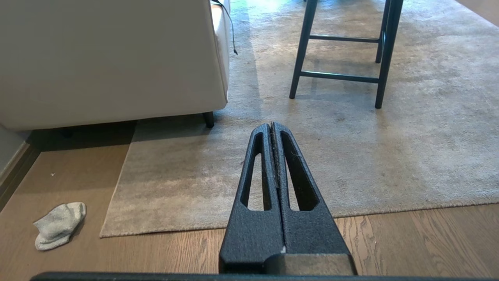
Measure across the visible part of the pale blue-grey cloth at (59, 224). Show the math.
Physical span ≈ 10.9 cm
Opposite edges: (49, 211), (70, 239)
Apparent span = √((70 − 49)² + (239 − 211)²) = 35 px
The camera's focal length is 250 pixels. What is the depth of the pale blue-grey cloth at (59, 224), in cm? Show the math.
Distance = focal length × physical span ÷ apparent span = 250 × 10.9 ÷ 35 = 77.9 cm
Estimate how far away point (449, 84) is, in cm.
113.4
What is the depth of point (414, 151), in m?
0.911
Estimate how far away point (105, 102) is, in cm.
87.3
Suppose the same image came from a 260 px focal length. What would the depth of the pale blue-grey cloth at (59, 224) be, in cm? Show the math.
Distance = focal length × physical span ÷ apparent span = 260 × 10.9 ÷ 35 = 81.0 cm
